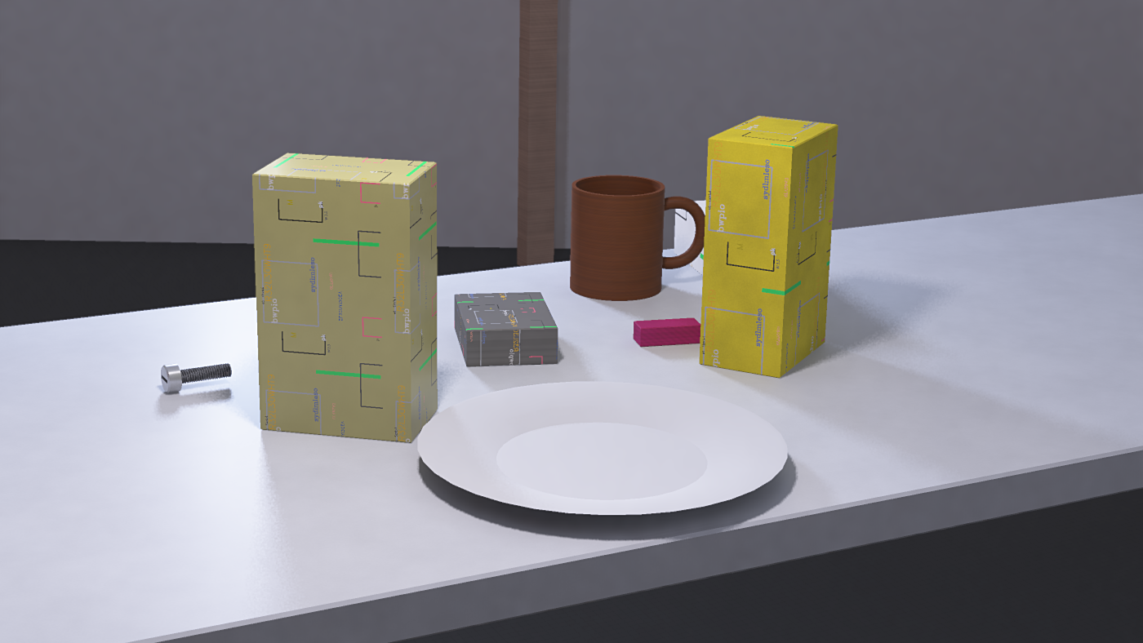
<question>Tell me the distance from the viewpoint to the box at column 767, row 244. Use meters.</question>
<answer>1.29</answer>
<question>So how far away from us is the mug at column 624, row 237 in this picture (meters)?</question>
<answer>1.47</answer>
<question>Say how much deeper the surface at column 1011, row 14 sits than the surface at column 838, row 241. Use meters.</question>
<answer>2.56</answer>
